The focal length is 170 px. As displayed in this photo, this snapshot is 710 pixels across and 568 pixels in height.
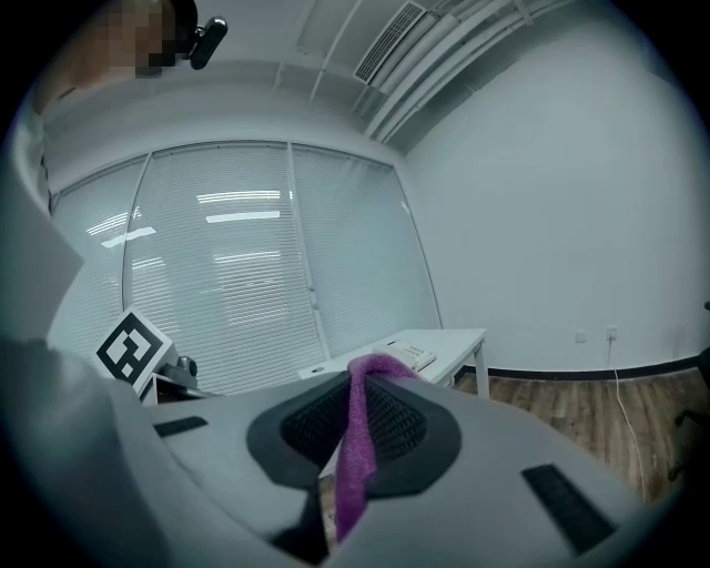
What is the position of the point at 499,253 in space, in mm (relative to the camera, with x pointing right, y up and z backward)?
(1102, 246, -1045)

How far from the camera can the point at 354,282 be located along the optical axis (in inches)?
43.99

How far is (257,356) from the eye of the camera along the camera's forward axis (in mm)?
754

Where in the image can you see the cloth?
(358,444)

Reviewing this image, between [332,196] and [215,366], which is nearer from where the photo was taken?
[215,366]

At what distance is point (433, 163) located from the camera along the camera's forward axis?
4.513 ft

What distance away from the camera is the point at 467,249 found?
4.097 feet

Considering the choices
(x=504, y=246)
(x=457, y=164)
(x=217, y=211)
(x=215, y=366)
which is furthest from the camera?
(x=457, y=164)

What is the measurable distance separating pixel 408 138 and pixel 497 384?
281.3 centimetres

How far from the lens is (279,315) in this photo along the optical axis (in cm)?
84.8

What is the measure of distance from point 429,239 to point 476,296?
68.8 cm

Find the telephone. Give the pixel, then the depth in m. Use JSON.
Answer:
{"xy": [415, 356], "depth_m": 0.569}

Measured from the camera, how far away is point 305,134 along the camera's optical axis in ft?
3.56

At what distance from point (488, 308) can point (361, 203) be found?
136.4cm

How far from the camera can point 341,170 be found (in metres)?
1.24

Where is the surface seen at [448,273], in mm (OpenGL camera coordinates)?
(836, 108, -1405)

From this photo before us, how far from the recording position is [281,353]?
0.81 metres

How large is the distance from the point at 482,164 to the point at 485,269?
878 millimetres

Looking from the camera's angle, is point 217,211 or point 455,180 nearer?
point 217,211
